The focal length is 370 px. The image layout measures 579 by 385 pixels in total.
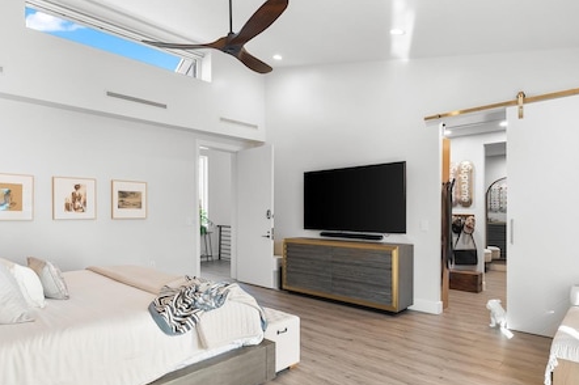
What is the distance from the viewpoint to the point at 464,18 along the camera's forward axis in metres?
3.67

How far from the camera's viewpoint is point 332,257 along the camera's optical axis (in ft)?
16.2

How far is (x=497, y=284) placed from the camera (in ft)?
21.3

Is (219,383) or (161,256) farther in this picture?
(161,256)

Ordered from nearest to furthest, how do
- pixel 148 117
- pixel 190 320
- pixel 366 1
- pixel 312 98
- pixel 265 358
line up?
pixel 190 320 → pixel 265 358 → pixel 366 1 → pixel 148 117 → pixel 312 98

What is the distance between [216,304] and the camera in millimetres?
2192

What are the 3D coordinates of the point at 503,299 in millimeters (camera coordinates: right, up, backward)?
(2956, -1510, -5503)

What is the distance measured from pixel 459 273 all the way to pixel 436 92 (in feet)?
9.60

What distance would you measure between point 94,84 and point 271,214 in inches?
115

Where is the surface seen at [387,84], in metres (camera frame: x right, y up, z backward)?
(1.24, 1.40, -5.11)

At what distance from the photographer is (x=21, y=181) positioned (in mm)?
3714

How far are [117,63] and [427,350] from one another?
4522 millimetres

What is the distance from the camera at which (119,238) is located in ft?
14.9

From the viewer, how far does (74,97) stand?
393 cm

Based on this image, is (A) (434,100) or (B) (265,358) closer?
(B) (265,358)

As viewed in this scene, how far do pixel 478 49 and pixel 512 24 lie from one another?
66 centimetres

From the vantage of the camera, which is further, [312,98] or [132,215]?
[312,98]

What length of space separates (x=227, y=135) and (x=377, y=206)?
2.41 metres

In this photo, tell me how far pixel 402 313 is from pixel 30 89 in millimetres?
4830

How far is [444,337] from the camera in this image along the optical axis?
377 cm

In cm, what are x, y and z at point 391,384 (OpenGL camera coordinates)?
(71, -137, -269)

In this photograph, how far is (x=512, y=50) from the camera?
424 centimetres

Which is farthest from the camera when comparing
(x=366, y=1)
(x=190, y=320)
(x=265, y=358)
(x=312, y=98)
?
(x=312, y=98)
